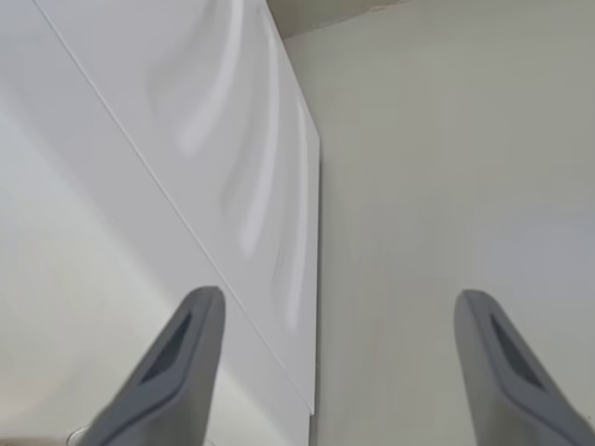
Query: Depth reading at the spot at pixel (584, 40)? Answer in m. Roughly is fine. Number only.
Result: 0.64
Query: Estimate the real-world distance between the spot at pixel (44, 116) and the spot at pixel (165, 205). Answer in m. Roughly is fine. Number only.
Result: 0.09
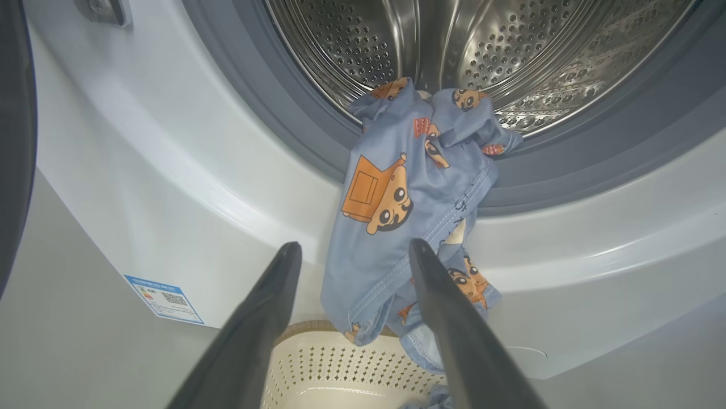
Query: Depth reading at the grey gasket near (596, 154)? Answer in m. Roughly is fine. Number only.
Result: 0.20
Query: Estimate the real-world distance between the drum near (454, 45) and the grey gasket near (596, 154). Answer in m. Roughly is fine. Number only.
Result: 0.35
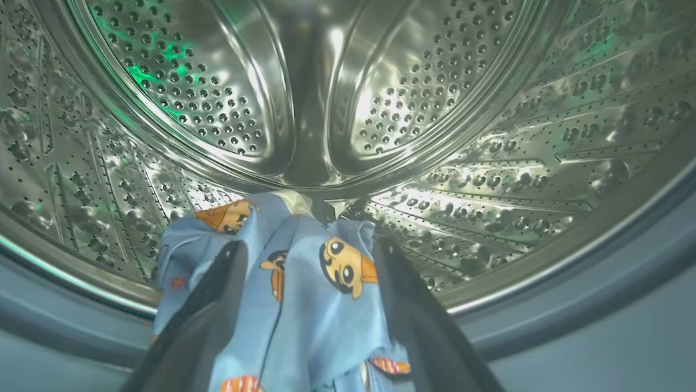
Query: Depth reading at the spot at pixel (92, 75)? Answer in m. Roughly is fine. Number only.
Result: 0.34
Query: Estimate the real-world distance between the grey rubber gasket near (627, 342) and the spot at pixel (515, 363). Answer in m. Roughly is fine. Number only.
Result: 0.04
